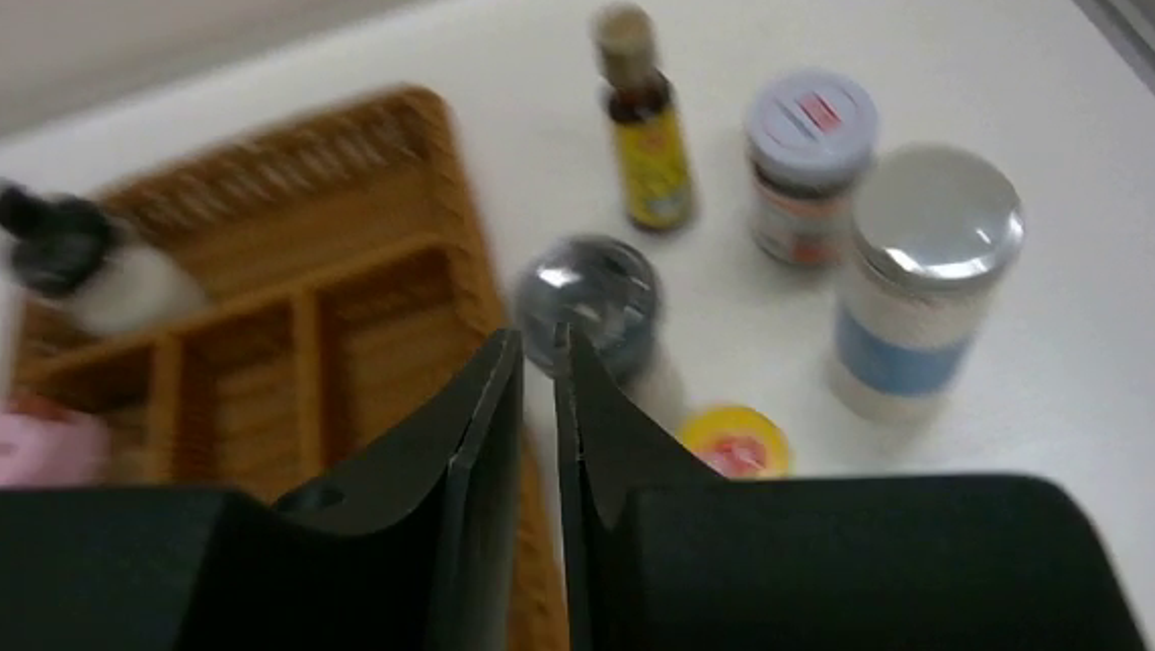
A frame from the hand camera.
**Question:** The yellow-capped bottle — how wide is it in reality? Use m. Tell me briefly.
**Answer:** Probably around 0.032 m.

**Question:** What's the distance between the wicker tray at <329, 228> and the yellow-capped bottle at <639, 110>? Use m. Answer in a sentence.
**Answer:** The distance is about 0.243 m.

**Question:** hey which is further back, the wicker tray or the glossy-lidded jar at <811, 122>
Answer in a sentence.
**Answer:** That's the wicker tray.

